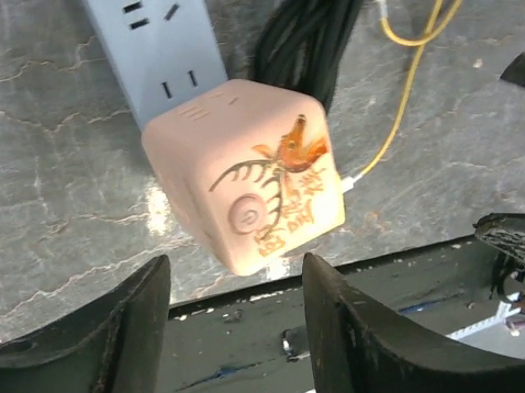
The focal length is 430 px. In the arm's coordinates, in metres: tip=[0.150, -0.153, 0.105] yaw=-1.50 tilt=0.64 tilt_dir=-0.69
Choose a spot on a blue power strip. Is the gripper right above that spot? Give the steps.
Blue power strip: at (140, 20)
Where the gripper would land: (222, 249)
Offset right in the picture ≈ -0.008 m
Offset up in the picture ≈ 0.077 m
Picture right, in the arm's axes = (cos(yaw), sin(yaw)) = (cos(-1.50), sin(-1.50)) = (0.071, -0.997)
Picture up, in the arm's axes = (-sin(yaw), cos(yaw)) = (0.997, 0.071)
Move = offset right × picture right + offset up × picture up = -0.008 × (0.071, -0.997) + 0.077 × (0.997, 0.071) = (0.076, 0.013) m
New position = tip + move = (0.150, -0.153) + (0.076, 0.013) = (0.226, -0.140) m
Distance to move = √(0.076² + 0.013²) = 0.077 m
Lined up (within 0.02 m)? 0.077 ≥ 0.02, so no
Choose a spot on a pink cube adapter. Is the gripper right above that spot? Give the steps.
Pink cube adapter: at (249, 190)
Where the gripper would land: (222, 249)
Offset right in the picture ≈ 0.011 m
Offset up in the picture ≈ 0.022 m
Picture right, in the arm's axes = (cos(yaw), sin(yaw)) = (cos(-1.50), sin(-1.50)) = (0.071, -0.997)
Picture up, in the arm's axes = (-sin(yaw), cos(yaw)) = (0.997, 0.071)
Move = offset right × picture right + offset up × picture up = 0.011 × (0.071, -0.997) + 0.022 × (0.997, 0.071) = (0.023, -0.009) m
New position = tip + move = (0.150, -0.153) + (0.023, -0.009) = (0.173, -0.162) m
Distance to move = √(0.023² + (-0.009)²) = 0.025 m
Lined up (within 0.02 m)? 0.025 ≥ 0.02, so no
